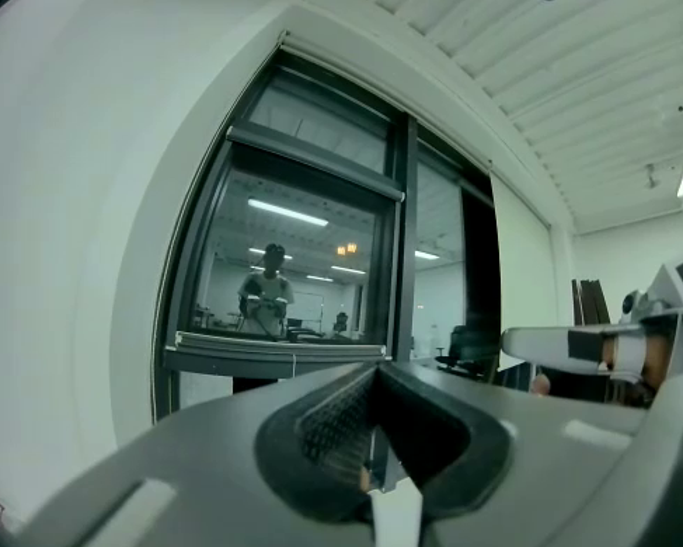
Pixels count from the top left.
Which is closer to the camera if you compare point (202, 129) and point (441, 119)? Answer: Point (202, 129).
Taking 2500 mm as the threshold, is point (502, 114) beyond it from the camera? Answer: No.
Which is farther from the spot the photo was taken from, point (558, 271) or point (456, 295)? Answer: Point (558, 271).
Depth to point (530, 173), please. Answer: 1336 mm.
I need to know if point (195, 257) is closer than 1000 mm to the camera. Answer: Yes.
